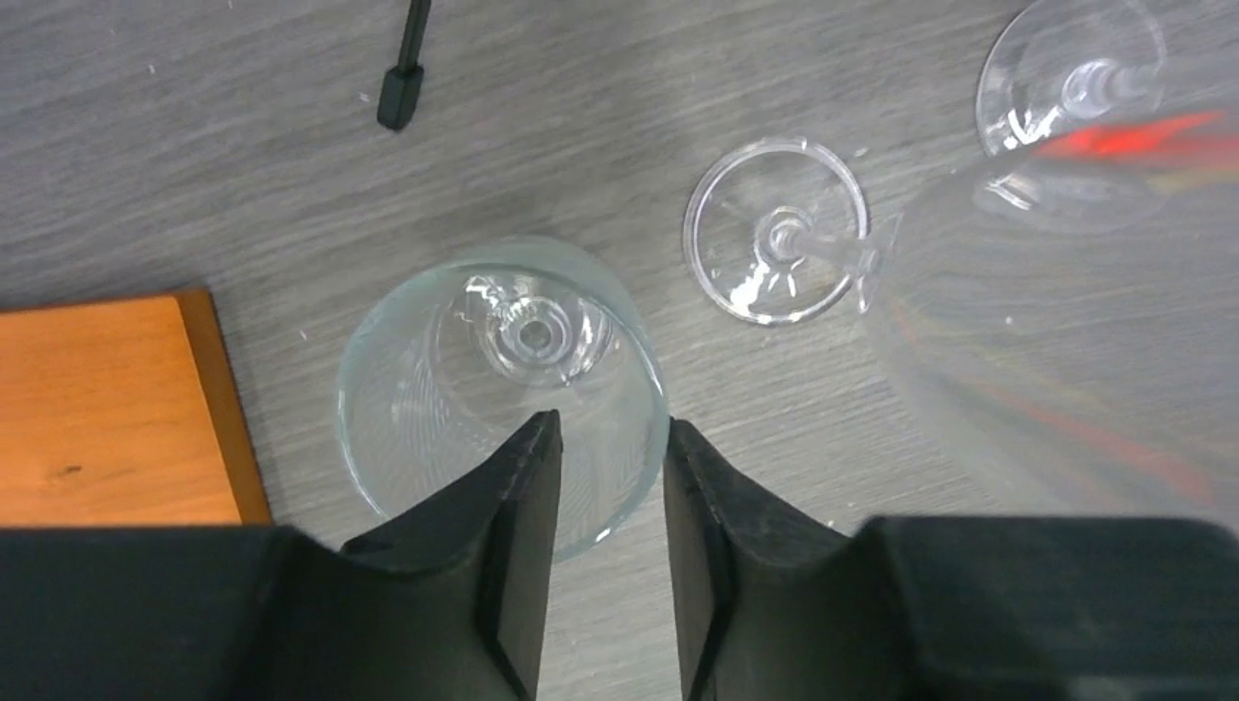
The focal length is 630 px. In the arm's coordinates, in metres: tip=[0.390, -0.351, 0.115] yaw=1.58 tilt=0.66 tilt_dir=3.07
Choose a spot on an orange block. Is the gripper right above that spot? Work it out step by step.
Orange block: pixel (126, 453)
Where the gripper would land: (595, 352)
Error right in the image ≈ -0.167 m
Error up in the image ≈ -0.032 m
Image right, in the arm's axes = (cos(yaw), sin(yaw)) = (cos(1.58), sin(1.58)) = (-0.009, 1.000)
Image up, in the arm's axes = (-sin(yaw), cos(yaw)) = (-1.000, -0.009)
Move = error right · image right + error up · image up = -0.167 · (-0.009, 1.000) + (-0.032) · (-1.000, -0.009) = (0.034, -0.167) m
Goal = tip + move = (0.390, -0.351) + (0.034, -0.167) = (0.424, -0.518) m
Length of the move = √(0.034² + (-0.167)²) = 0.170 m
Lined up (within 0.02 m)? 0.170 ≥ 0.02, so no
